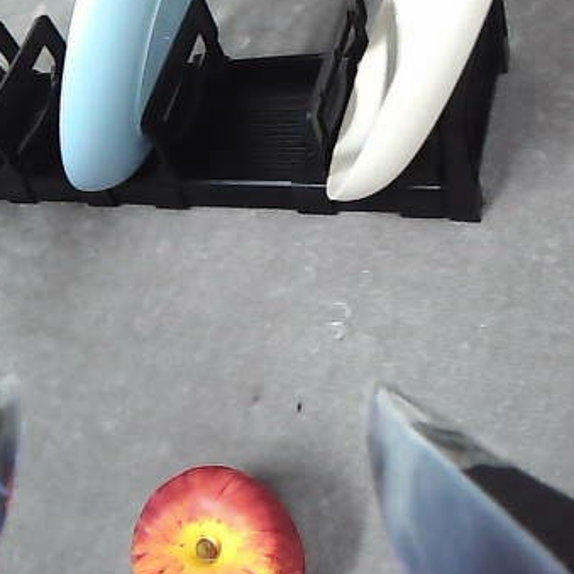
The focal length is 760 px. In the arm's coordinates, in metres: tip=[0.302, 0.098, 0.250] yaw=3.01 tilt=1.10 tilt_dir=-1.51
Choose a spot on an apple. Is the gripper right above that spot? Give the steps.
Apple: at (219, 544)
Going straight down, the gripper lands: below the picture
Error right in the picture ≈ -0.055 m
Error up in the picture ≈ 0.040 m
Picture right, in the arm's axes = (cos(yaw), sin(yaw)) = (cos(3.01), sin(3.01)) = (-0.991, 0.131)
Picture up, in the arm's axes = (-sin(yaw), cos(yaw)) = (-0.131, -0.991)
Move = error right * picture right + error up * picture up = -0.055 * (-0.991, 0.131) + 0.040 * (-0.131, -0.991) = (0.049, -0.047) m
Goal = tip + move = (0.302, 0.098) + (0.049, -0.047) = (0.351, 0.051) m
Length of the move = sqrt(0.049^2 + (-0.047)^2) = 0.068 m
Lined up (within 0.02 m)? 0.068 >= 0.02, so no
